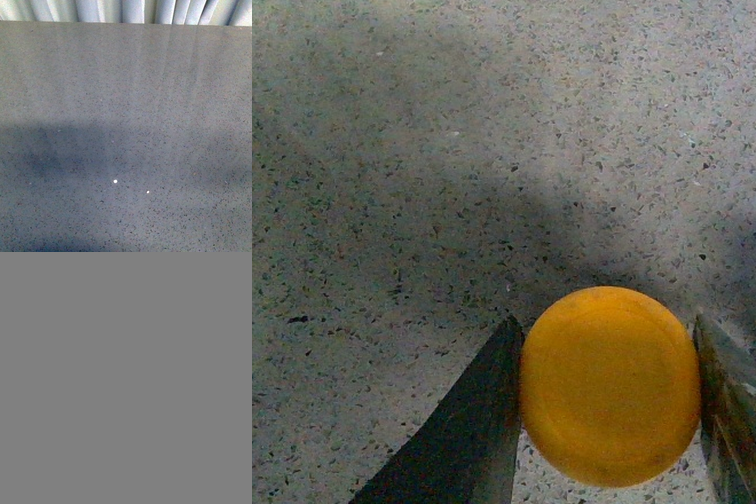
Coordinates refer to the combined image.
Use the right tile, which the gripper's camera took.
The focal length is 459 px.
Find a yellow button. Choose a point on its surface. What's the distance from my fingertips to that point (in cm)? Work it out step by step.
Where the fingertips would meet: pixel (600, 332), depth ≈ 10.2 cm
Yellow button: pixel (610, 384), depth ≈ 8.6 cm
Ahead = object depth − fingertip depth = 8.6 − 10.2 = -1.6 cm
Right of the fingertips ≈ 0.0 cm
Down from the fingertips ≈ 0.7 cm
Distance = √(ahead² + right² + down²) = √((-1.6)² + 0.0² + 0.7²) = 1.7 cm
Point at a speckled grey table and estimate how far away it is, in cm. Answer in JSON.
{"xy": [482, 126], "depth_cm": 19.9}
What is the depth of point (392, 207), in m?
0.186
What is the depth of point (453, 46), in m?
0.215
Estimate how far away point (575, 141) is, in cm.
19.7
